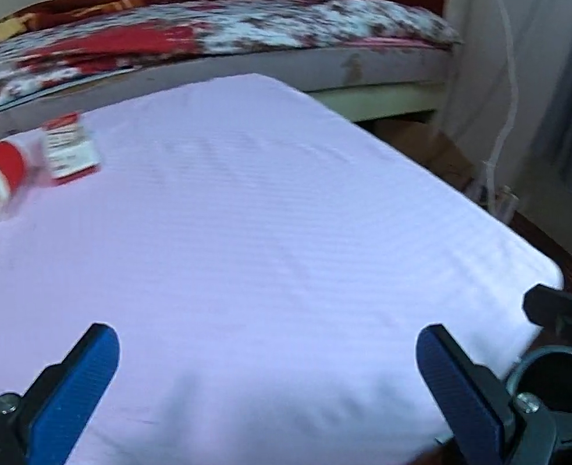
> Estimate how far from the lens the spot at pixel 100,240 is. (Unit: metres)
0.250
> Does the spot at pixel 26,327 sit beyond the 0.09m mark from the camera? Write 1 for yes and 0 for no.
1
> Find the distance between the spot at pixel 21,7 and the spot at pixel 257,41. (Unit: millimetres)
1575
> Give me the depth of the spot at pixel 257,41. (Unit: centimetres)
58.4
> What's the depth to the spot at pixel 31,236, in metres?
0.248
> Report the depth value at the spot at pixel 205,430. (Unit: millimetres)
153
